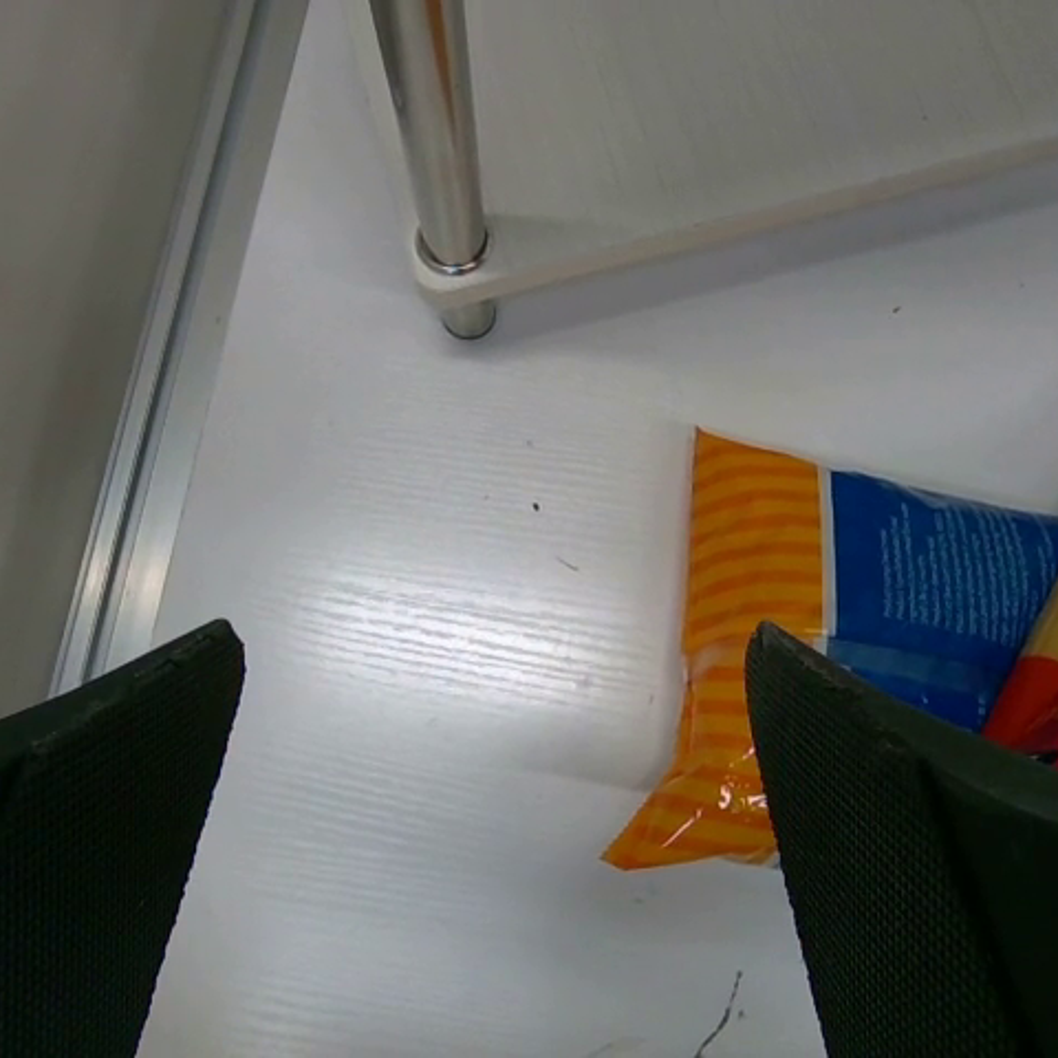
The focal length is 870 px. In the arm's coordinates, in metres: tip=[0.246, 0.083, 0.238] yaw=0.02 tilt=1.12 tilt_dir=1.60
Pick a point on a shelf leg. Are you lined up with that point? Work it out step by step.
Shelf leg: at (422, 34)
Going straight down, the gripper lands at: (513, 701)
Gap right in the image ~ -0.022 m
Gap up in the image ~ 0.159 m
Image right, in the arm's axes = (cos(yaw), sin(yaw)) = (cos(0.02), sin(0.02)) = (1.000, 0.020)
Image up, in the arm's axes = (-sin(yaw), cos(yaw)) = (-0.020, 1.000)
Move = gap right * image right + gap up * image up = -0.022 * (1.000, 0.020) + 0.159 * (-0.020, 1.000) = (-0.025, 0.159) m
New position = tip + move = (0.246, 0.083) + (-0.025, 0.159) = (0.221, 0.242) m
Length of the move = sqrt((-0.025)**2 + 0.159**2) = 0.161 m
Lined up (within 0.02 m)? 0.161 >= 0.02, so no
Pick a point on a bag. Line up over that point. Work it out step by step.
Bag: at (915, 585)
Going straight down, the gripper lands at: (513, 701)
Gap right in the image ~ 0.149 m
Gap up in the image ~ 0.041 m
Image right, in the arm's axes = (cos(yaw), sin(yaw)) = (cos(0.02), sin(0.02)) = (1.000, 0.020)
Image up, in the arm's axes = (-sin(yaw), cos(yaw)) = (-0.020, 1.000)
Move = gap right * image right + gap up * image up = 0.149 * (1.000, 0.020) + 0.041 * (-0.020, 1.000) = (0.148, 0.044) m
New position = tip + move = (0.246, 0.083) + (0.148, 0.044) = (0.394, 0.127) m
Length of the move = sqrt(0.148**2 + 0.044**2) = 0.154 m
Lined up to begin with (within 0.02 m)? 0.154 >= 0.02, so no
